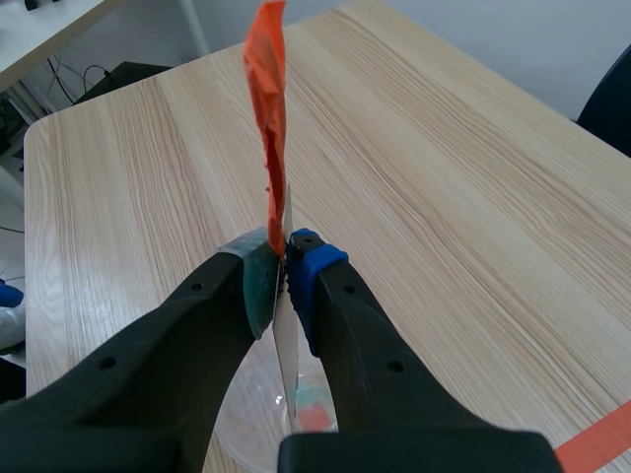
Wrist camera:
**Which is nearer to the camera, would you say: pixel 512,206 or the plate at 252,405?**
plate at 252,405

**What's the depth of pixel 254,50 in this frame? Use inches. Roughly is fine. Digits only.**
3

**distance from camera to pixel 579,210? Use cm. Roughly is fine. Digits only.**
36

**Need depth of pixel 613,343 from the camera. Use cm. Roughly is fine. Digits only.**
29

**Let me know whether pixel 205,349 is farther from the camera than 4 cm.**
Yes.

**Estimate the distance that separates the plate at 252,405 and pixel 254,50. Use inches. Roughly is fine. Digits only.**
11

